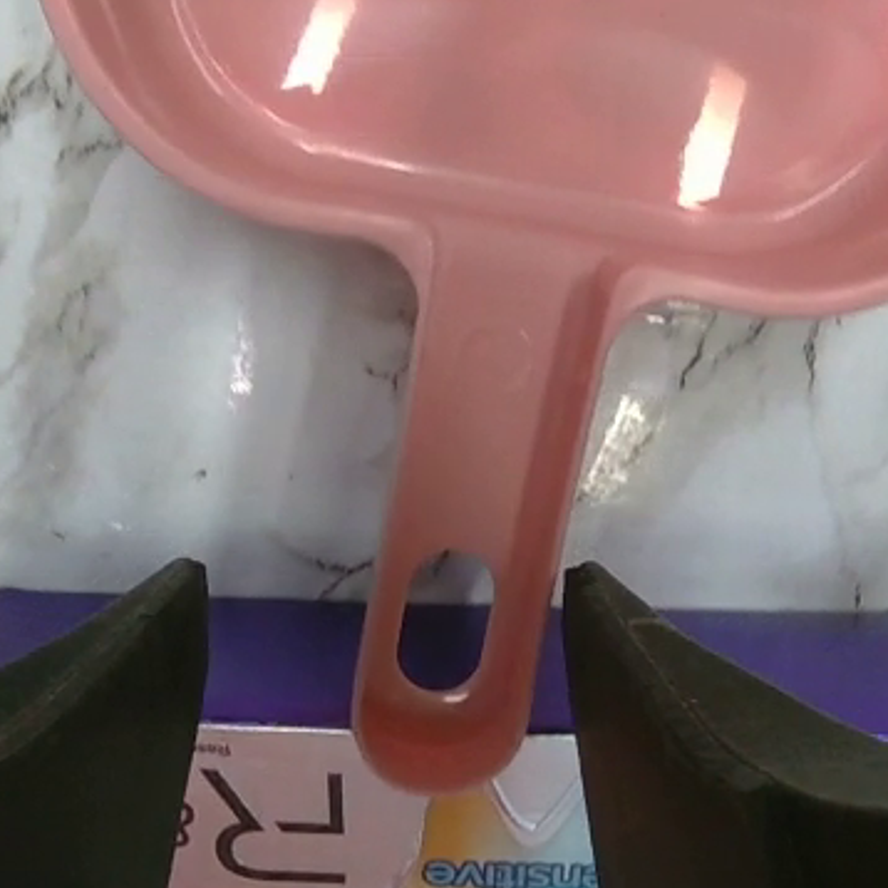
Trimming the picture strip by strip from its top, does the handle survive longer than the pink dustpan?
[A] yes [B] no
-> A
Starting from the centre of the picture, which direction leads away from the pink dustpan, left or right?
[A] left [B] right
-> A
